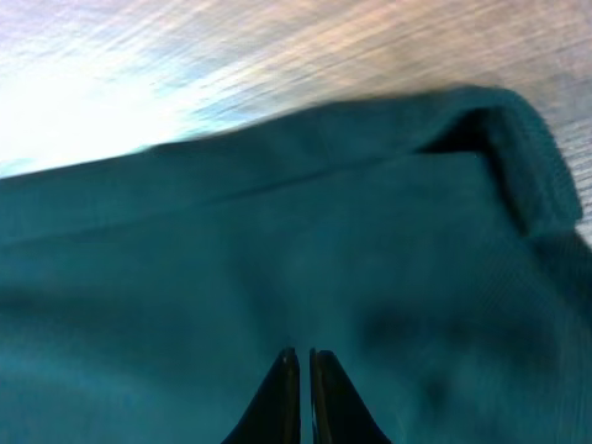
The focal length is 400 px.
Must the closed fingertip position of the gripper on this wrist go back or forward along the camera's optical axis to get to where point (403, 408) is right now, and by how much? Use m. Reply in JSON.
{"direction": "forward", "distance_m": 0.024}

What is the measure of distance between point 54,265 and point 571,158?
0.171m

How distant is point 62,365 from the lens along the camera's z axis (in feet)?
0.538

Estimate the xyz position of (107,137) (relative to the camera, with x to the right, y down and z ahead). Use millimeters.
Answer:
(-62, -28, 135)

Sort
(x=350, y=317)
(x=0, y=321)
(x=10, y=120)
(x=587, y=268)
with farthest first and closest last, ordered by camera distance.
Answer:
1. (x=0, y=321)
2. (x=10, y=120)
3. (x=350, y=317)
4. (x=587, y=268)

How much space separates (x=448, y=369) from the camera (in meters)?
0.111

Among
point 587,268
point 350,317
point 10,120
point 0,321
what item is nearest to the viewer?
point 587,268

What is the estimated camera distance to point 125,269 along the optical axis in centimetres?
14.3

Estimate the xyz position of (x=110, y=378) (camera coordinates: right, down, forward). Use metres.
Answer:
(-0.071, 0.060, 0.156)

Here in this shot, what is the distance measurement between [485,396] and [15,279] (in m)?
0.176

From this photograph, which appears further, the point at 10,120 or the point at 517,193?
the point at 10,120

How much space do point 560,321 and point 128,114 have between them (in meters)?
0.138

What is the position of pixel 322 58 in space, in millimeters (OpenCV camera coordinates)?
(7, -43, 105)

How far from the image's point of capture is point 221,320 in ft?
0.441

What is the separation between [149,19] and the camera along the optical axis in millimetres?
120

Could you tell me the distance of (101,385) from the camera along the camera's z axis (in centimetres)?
15.9

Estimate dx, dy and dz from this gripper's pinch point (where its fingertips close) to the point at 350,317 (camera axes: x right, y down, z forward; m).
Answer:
(0.012, -0.006, 0.023)

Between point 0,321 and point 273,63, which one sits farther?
point 0,321

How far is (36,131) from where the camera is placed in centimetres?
14.5

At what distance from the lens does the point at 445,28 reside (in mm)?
93

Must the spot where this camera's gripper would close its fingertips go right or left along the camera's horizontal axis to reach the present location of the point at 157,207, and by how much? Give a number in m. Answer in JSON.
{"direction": "left", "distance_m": 0.049}

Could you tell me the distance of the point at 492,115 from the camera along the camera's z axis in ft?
0.304

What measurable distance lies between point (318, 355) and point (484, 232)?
0.052 m

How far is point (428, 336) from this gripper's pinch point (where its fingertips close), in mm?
37

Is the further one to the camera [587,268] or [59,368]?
[59,368]

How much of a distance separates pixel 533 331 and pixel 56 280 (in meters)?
0.163

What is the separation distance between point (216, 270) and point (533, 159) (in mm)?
95
